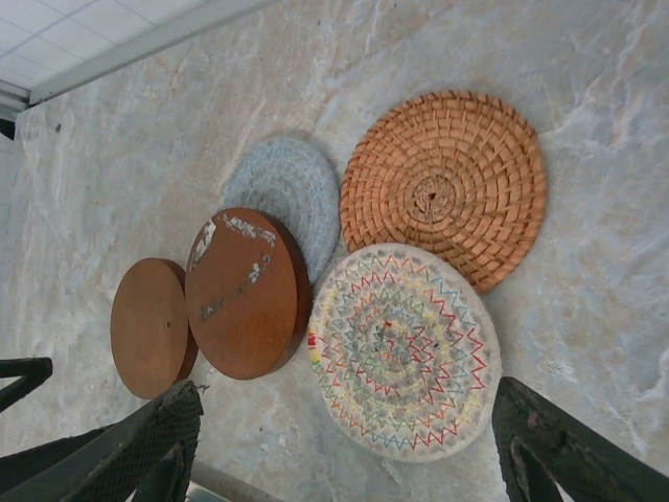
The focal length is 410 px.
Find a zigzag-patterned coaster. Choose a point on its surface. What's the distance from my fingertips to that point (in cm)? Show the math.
Where the fingertips would meet: at (347, 401), depth ≈ 9.5 cm
Zigzag-patterned coaster: at (402, 350), depth ≈ 20.1 cm
Ahead = object depth − fingertip depth = 20.1 − 9.5 = 10.6 cm
Right of the fingertips ≈ 3.0 cm
Down from the fingertips ≈ 1.4 cm
Total distance = √(ahead² + right² + down²) = √(10.6² + 3.0² + 1.4²) = 11.1 cm
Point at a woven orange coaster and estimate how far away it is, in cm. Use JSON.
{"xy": [444, 183], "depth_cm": 20.1}
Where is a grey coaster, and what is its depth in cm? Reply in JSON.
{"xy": [287, 188], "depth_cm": 25.7}
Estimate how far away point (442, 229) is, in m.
0.199
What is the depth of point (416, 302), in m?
0.197
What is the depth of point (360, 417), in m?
0.214
